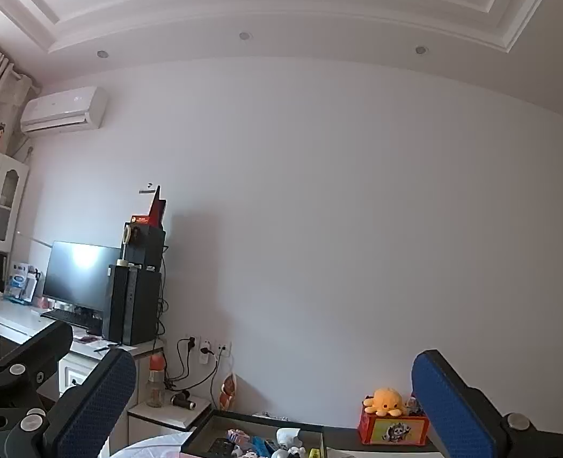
camera to the point at x=138, y=353 distance pls
Use metres. Reply in plain English.
Answer: About 1.32 m.
camera to the small nightstand near x=166, y=414 distance pls
Use metres. Reply in plain English.
Answer: About 1.26 m.
camera to the silver ball near x=279, y=457 distance pls
Use metres. Reply in plain English.
Answer: About 0.53 m.
camera to the orange plush octopus near x=386, y=401 distance pls
Use metres. Reply in plain English.
Answer: About 1.31 m.
camera to the yellow-green block near x=314, y=457 distance pls
Use metres. Reply in plain English.
Answer: About 0.57 m.
camera to the point at x=462, y=129 distance pls
Use metres. Reply in plain English.
Answer: About 1.77 m.
i need the depth for the red box near x=394, y=429
Use metres. Reply in plain English.
Answer: Approximately 1.25 m.
